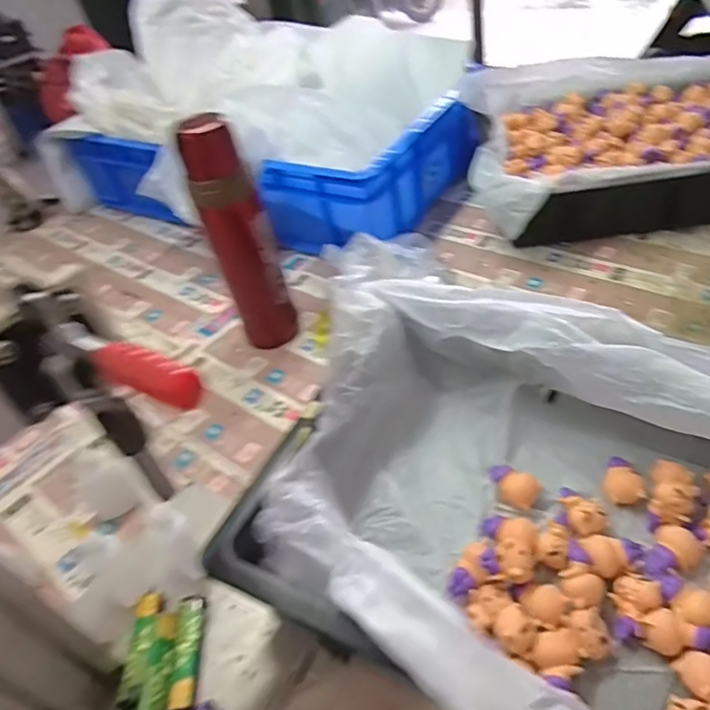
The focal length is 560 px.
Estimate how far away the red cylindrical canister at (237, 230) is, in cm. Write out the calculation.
Endpoints: (194, 114), (285, 344)
True size ≈ 27.9 cm
Apparent size = √((285 - 194)² + (344 - 114)²) = 247 px
Depth = focal length × true size / apparent size = 560 × 27.9 / 247 = 63.3 cm
